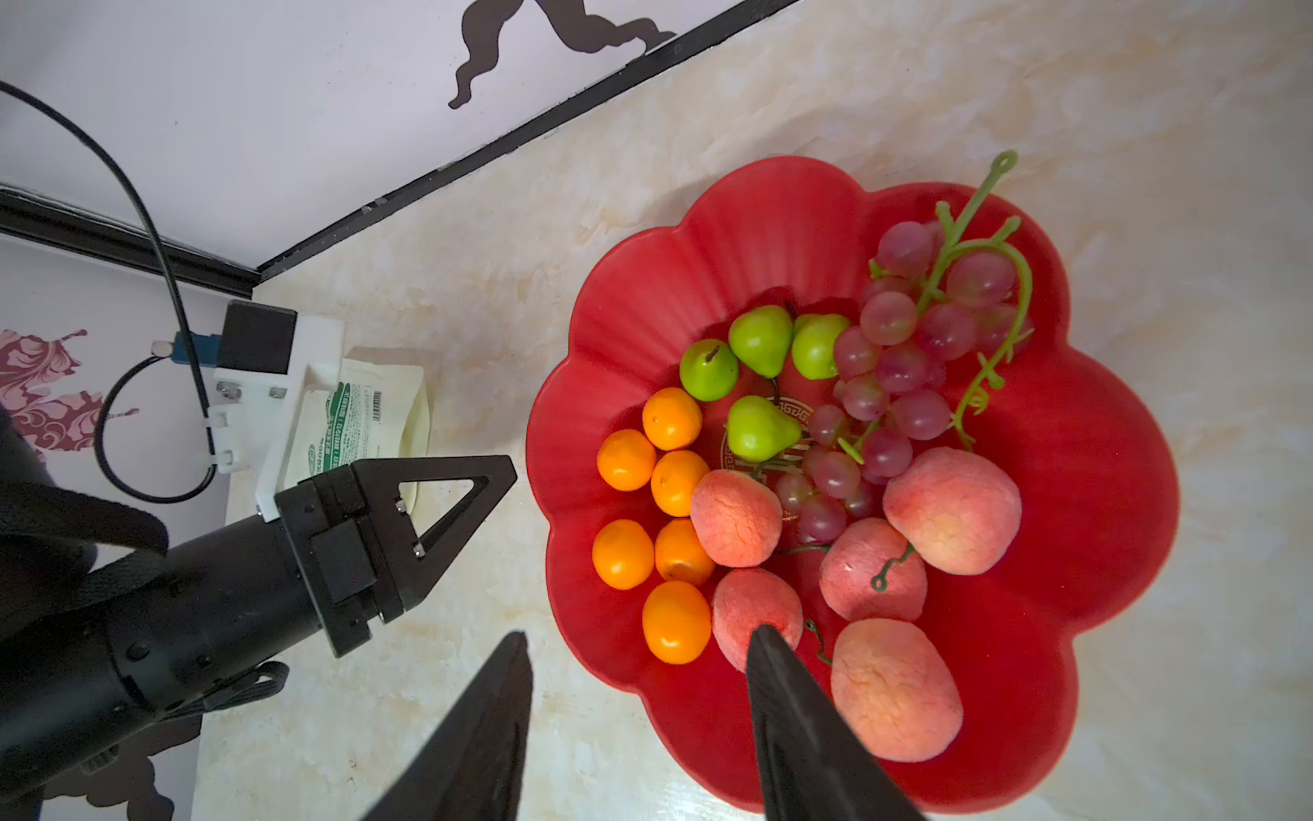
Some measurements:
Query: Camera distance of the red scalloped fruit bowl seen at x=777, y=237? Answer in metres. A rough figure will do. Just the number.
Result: 0.23
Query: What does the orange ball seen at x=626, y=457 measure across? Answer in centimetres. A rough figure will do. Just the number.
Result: 3
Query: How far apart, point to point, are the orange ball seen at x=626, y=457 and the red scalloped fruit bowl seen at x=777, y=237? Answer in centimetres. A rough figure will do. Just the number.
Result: 13
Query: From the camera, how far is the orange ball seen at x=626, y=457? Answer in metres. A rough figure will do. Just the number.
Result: 0.25
